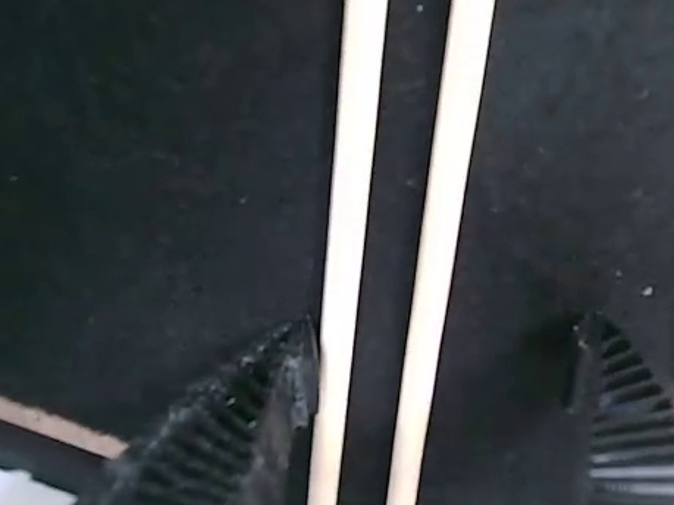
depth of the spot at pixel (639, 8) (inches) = 4
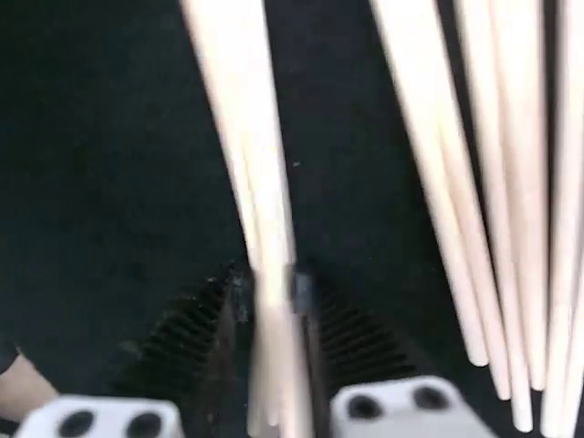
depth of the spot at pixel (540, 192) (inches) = 4
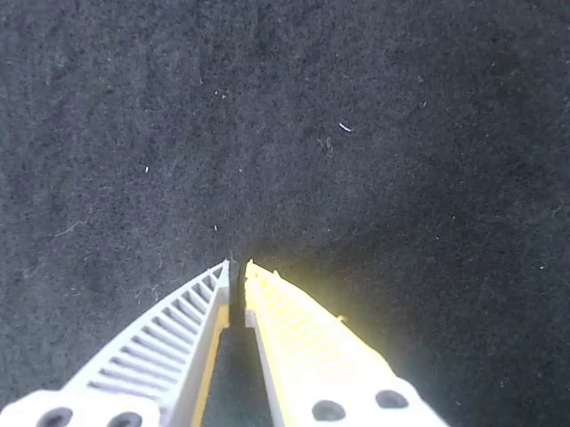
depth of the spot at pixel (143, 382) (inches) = 3
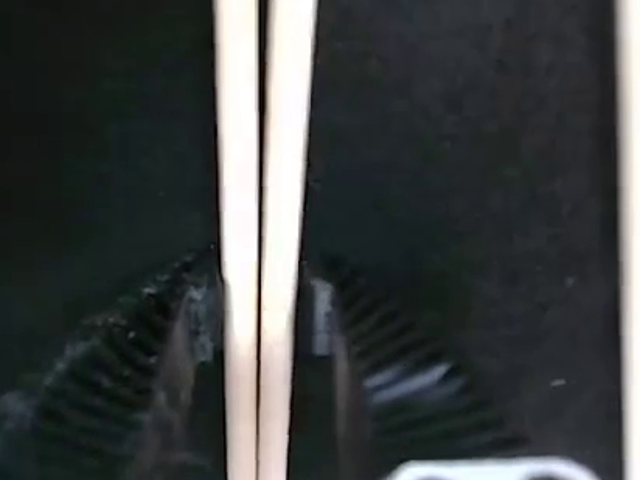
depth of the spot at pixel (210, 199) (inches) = 4
